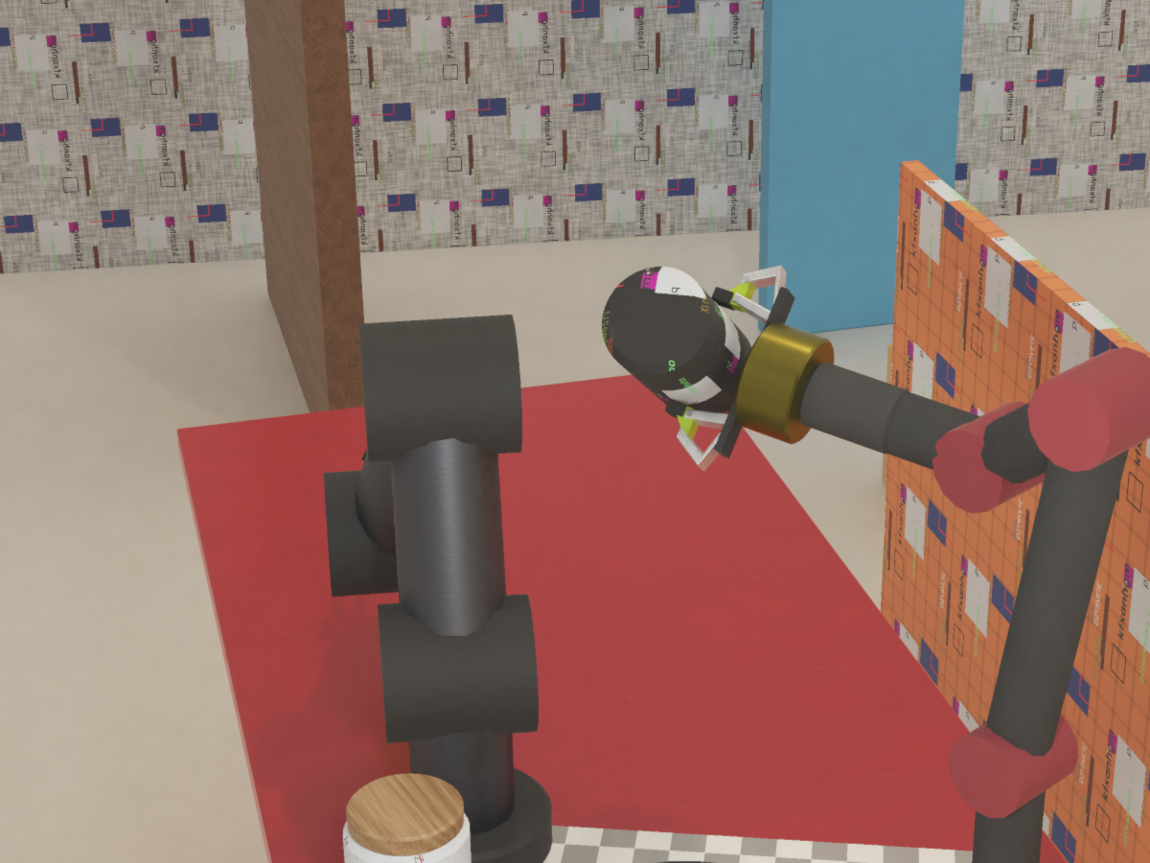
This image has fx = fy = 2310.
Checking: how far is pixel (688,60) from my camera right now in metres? 4.45
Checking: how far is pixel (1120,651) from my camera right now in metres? 2.08
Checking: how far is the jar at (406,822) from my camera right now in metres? 1.52
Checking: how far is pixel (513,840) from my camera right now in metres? 1.66
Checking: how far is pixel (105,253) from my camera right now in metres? 4.48
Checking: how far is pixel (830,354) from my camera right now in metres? 1.61
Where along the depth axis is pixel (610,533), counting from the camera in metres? 2.15
